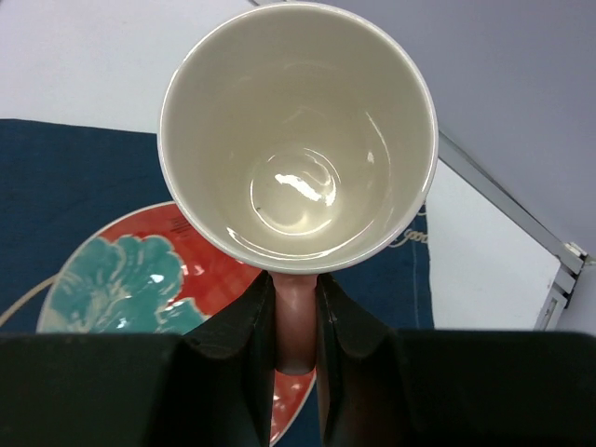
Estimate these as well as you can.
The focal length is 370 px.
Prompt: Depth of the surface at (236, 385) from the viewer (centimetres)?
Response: 5.2 cm.

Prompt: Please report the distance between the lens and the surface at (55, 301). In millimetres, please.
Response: 269 mm.

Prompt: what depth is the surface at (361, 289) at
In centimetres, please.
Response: 35.7 cm.

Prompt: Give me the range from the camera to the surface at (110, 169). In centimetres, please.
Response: 31.9 cm.

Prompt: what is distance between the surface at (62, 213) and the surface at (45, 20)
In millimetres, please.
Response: 185 mm.

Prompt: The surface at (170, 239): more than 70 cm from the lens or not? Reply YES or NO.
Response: NO.

